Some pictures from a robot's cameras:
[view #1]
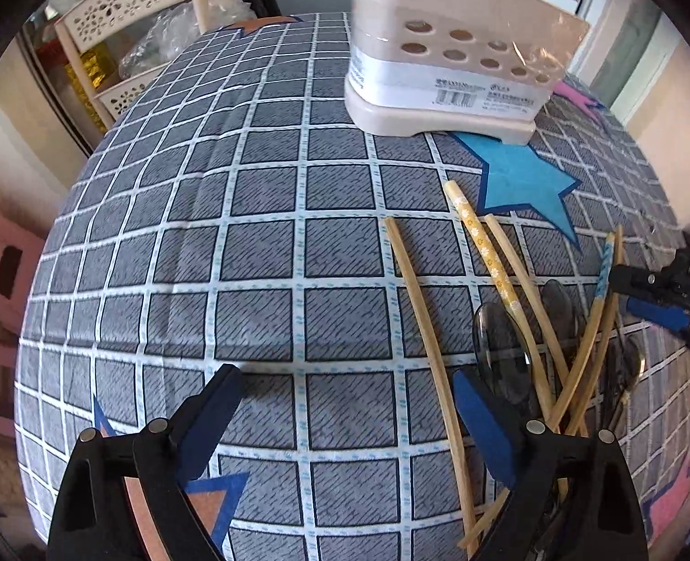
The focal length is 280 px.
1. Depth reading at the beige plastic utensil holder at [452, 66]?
12.0 centimeters
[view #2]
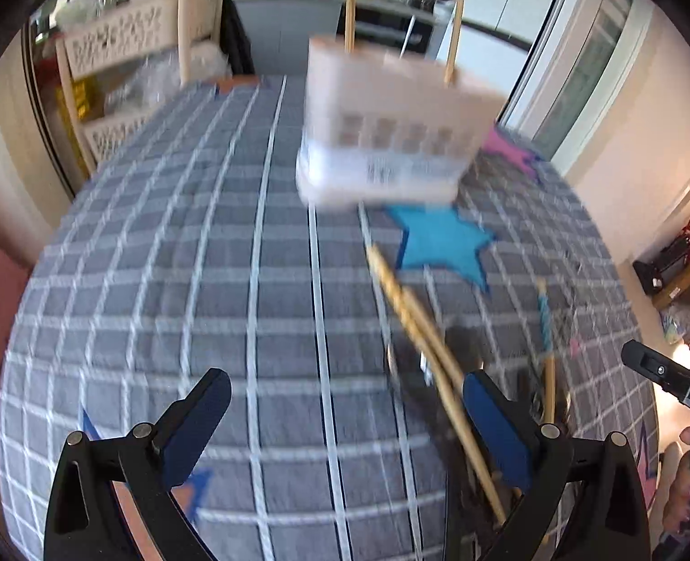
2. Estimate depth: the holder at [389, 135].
18.3 centimeters
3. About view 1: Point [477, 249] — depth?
14.1 centimeters
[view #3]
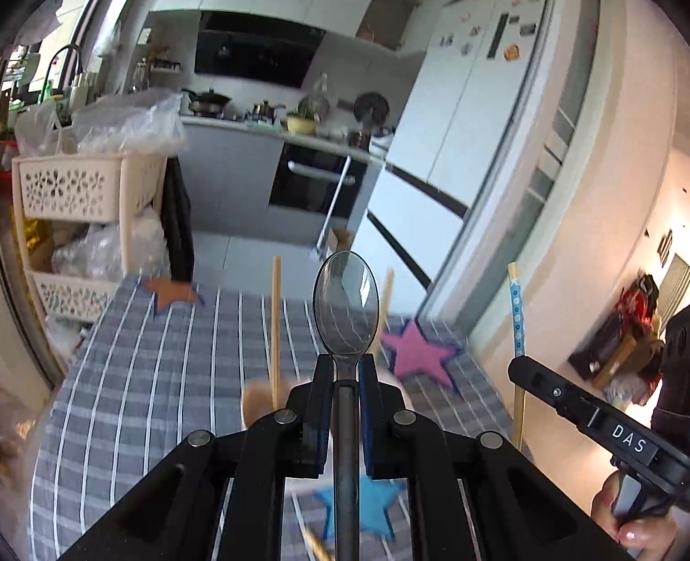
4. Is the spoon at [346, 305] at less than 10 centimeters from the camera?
No
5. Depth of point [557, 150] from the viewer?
46.7 centimeters
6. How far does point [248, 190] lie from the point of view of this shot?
171.6 centimeters
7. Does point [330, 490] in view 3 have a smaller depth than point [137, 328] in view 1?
No
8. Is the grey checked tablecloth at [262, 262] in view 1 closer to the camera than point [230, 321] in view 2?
Yes
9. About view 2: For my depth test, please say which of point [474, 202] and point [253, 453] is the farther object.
Point [474, 202]
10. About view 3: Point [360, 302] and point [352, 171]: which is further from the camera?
Point [352, 171]
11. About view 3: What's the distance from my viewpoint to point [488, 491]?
4.7 centimeters
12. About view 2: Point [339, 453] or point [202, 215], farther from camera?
Point [202, 215]
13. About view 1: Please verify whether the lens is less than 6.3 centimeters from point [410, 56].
No
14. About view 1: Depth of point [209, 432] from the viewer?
7.8 centimeters
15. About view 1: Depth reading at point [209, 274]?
13.2 centimeters
